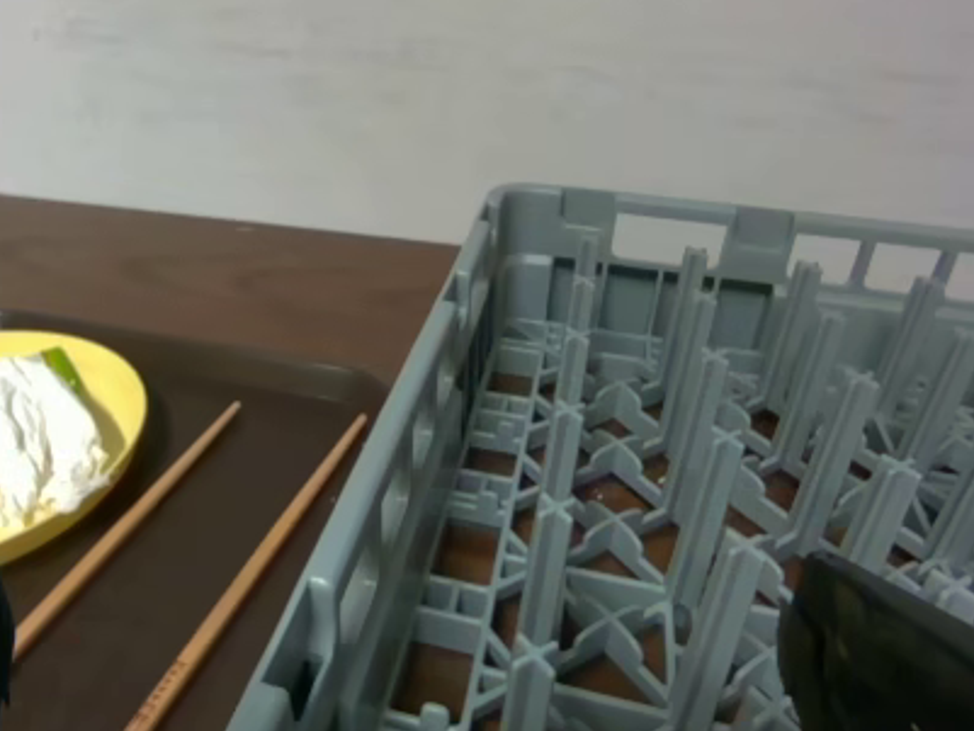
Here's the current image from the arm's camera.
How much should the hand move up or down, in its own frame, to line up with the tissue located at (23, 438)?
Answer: You'd move 0.116 metres down.
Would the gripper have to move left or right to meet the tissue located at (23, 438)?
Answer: The tissue located at (23, 438)? left.
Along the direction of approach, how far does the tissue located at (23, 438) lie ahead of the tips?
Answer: 0.229 metres in the pointing direction.
